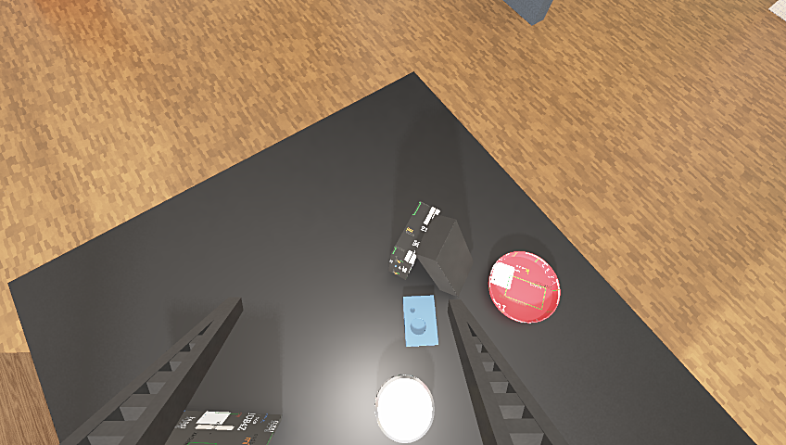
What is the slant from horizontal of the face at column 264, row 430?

~68°.

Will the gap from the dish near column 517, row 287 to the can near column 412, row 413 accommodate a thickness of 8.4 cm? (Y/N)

Y.

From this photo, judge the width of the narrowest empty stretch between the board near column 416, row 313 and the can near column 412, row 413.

~3.9 cm.

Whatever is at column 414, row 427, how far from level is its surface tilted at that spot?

~0°.

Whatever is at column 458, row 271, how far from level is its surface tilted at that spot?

~62°.

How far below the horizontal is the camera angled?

~69°.

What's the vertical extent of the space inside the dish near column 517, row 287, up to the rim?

~1.7 cm.

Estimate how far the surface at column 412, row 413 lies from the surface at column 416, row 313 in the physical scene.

~14.0 cm.

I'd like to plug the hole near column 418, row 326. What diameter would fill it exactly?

~2.6 cm.

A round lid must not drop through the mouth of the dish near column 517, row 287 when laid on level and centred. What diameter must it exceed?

~11.6 cm.

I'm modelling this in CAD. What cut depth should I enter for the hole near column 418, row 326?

~0.6 cm.

